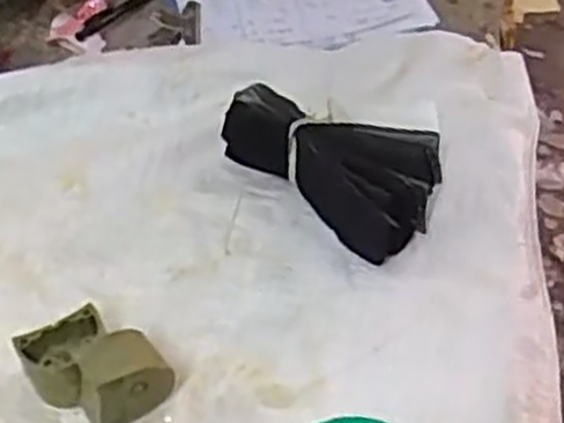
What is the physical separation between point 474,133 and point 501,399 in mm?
206

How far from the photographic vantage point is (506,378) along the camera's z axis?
45.6 centimetres

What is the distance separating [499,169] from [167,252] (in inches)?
8.49

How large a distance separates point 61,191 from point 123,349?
16.8 centimetres

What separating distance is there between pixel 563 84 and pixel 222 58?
4.303ft

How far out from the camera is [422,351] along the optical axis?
46.8 centimetres

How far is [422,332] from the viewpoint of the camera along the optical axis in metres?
0.478

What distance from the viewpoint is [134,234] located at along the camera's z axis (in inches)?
21.94

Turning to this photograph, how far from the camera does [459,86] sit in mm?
623

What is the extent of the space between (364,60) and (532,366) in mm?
277

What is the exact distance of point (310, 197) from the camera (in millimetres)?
557

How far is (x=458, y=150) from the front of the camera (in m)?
0.574

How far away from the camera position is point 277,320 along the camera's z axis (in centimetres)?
50.2

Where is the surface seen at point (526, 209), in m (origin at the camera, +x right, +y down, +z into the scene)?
(0.152, -0.001, 0.544)

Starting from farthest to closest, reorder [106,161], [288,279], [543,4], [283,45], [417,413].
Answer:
[543,4]
[283,45]
[106,161]
[288,279]
[417,413]

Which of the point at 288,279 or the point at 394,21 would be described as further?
the point at 394,21

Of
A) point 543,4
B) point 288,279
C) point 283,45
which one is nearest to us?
point 288,279

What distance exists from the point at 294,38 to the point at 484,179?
0.223 metres

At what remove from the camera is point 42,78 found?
0.649 meters

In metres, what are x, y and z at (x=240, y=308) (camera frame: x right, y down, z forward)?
(-0.022, 0.054, 0.510)

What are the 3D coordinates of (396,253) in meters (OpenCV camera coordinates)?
(0.067, 0.024, 0.518)

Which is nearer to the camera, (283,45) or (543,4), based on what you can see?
(283,45)

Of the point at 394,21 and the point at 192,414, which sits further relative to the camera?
the point at 394,21
